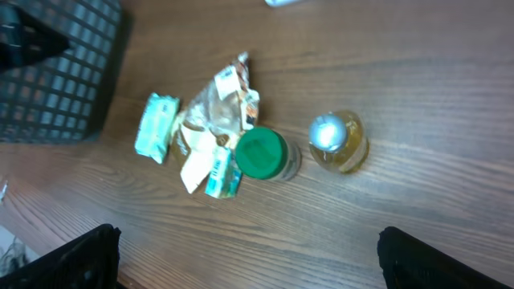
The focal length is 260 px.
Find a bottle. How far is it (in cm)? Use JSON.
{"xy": [340, 145], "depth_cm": 21.3}
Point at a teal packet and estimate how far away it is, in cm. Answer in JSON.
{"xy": [161, 108], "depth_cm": 49.9}
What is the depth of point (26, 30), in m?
0.30
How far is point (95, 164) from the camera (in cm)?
60.2
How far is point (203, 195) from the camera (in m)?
0.45
